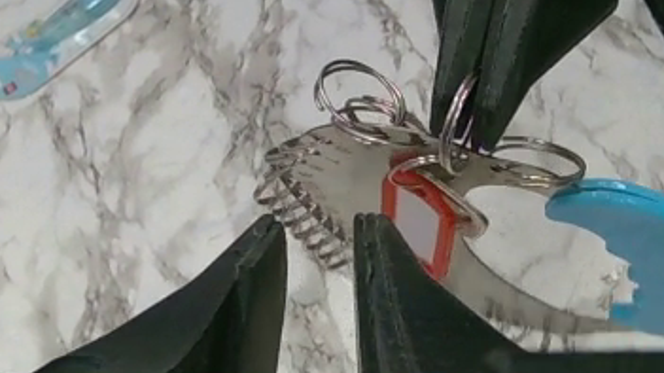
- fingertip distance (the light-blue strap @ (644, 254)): 99 mm
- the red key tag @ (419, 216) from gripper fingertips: 40 mm
